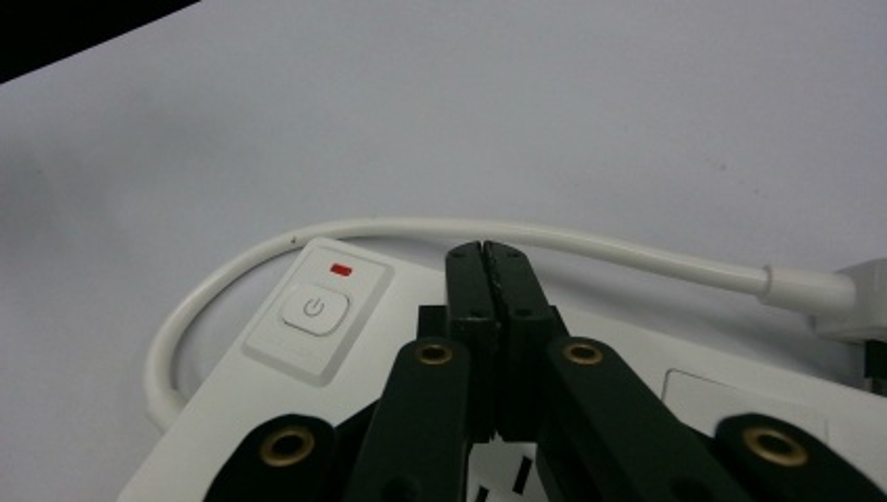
Prompt: position of the small red light wrt camera, x right, y down, z forward, units inches?
Response: (-1.1, 0.2, 5.1)

Prompt: Provide the 3D position vector of the power button in the camera's frame, axes x right, y down, z forward, in inches.
Response: (-1.3, 0.6, 4.8)

Prompt: so where's the plug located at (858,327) relative to the camera? x, y, z please, in inches, axes x right, y down, z forward.
Response: (3.8, 0.7, 4.1)

